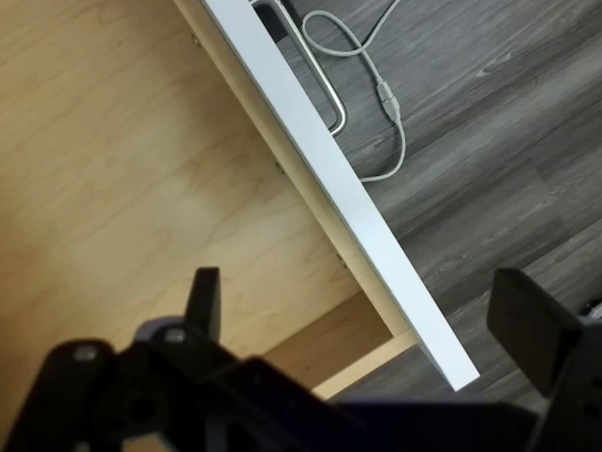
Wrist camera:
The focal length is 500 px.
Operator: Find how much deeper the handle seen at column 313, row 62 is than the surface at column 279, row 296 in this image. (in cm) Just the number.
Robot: 65
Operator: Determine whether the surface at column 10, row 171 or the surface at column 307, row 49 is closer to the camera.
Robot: surface at column 10, row 171
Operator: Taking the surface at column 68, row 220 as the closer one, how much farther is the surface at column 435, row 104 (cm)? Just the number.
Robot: 78
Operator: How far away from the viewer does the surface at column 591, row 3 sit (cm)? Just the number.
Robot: 116
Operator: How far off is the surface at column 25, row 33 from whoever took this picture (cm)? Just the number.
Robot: 33
